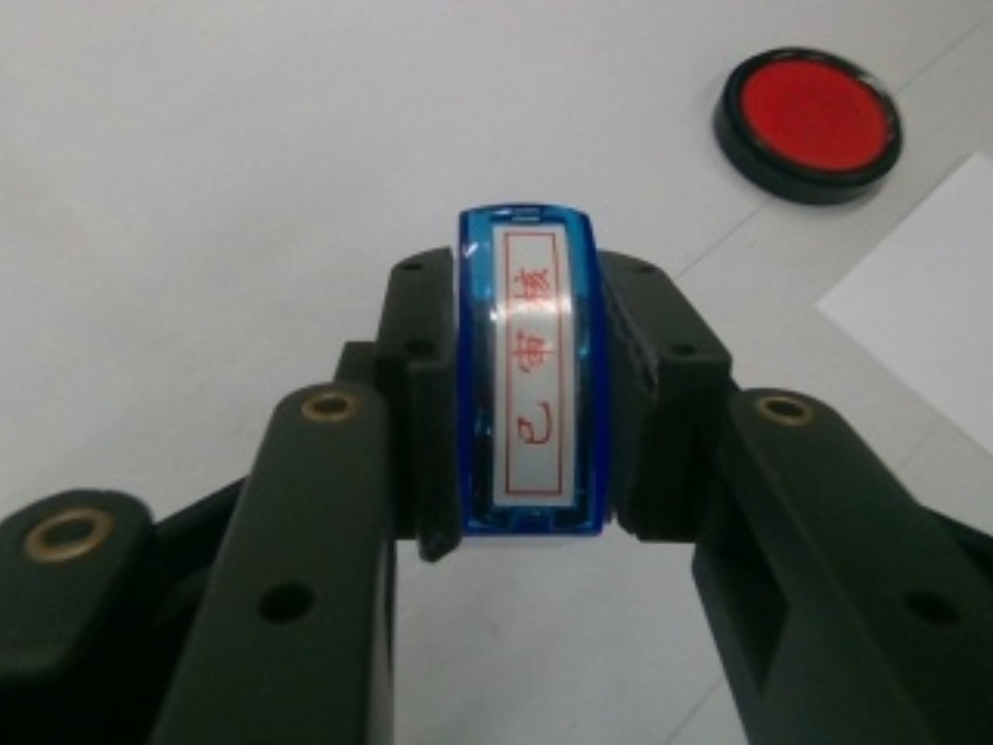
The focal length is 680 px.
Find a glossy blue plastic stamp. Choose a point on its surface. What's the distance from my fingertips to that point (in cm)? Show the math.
Where the fingertips would meet: pixel (504, 343), depth ≈ 10.8 cm
Glossy blue plastic stamp: pixel (532, 321), depth ≈ 9.4 cm
Forward = object depth - fingertip depth = 9.4 - 10.8 = -1.4 cm
Right of the fingertips ≈ 0.3 cm
Down from the fingertips ≈ -0.3 cm
Total distance = √(forward² + right² + down²) = √((-1.4)² + 0.3² + (-0.3)²) = 1.5 cm
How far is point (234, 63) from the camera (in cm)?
25.8
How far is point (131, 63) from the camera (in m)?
0.26
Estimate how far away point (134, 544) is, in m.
0.06
